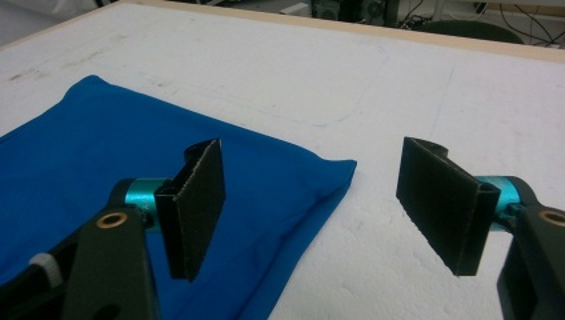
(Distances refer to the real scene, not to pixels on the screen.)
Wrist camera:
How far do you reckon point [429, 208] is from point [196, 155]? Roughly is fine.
about 7cm
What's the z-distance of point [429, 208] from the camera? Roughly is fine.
about 9cm
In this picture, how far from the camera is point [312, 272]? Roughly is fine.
about 17cm
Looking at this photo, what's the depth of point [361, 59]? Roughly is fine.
about 35cm
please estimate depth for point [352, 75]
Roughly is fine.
about 32cm
